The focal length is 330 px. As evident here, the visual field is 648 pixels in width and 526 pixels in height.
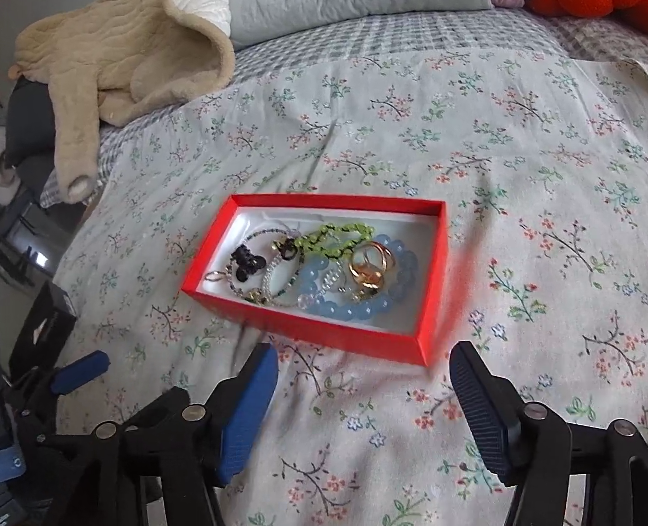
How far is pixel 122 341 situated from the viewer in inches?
12.11

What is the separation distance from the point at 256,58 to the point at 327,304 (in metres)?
0.596

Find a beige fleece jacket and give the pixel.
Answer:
[119, 45]

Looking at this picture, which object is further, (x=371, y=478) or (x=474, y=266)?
(x=474, y=266)

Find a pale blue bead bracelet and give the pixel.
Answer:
(363,309)

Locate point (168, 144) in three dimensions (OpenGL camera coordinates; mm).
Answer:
(-295, 218, -536)

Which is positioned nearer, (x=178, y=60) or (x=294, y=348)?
(x=294, y=348)

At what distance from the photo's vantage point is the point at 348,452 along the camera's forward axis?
18.2 centimetres

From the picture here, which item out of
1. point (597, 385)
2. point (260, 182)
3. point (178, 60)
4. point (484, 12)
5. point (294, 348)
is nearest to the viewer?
point (597, 385)

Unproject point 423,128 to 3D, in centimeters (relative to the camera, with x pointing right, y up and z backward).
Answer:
(10.9, 15.3, -33.6)

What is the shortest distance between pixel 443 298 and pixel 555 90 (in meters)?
0.306

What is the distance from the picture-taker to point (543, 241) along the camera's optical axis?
207 mm

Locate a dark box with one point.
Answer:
[43,325]

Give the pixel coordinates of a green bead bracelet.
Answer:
(334, 239)

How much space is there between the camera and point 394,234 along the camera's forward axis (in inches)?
8.23

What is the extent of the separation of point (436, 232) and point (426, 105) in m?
0.233

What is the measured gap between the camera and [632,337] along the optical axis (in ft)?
0.463

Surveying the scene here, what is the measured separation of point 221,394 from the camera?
0.291ft

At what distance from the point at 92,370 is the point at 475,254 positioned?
1.011ft

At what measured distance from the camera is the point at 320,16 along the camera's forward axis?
0.559m

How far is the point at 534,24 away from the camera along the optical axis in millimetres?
404
